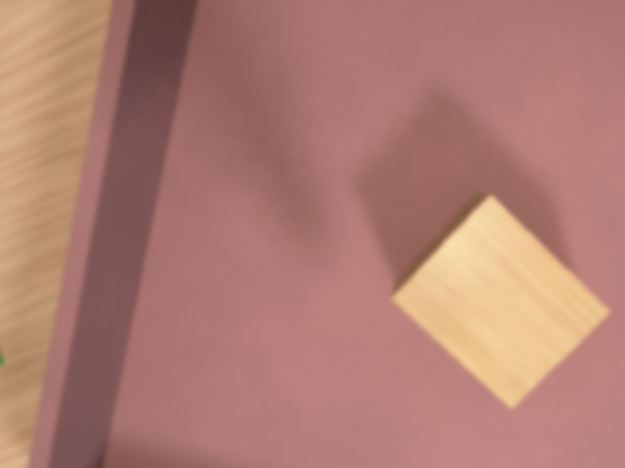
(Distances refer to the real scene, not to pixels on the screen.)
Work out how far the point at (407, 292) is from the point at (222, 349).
7 cm

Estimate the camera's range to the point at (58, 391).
17 cm

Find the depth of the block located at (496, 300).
15 cm

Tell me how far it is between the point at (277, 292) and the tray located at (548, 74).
10 cm

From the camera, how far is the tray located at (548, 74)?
17 cm

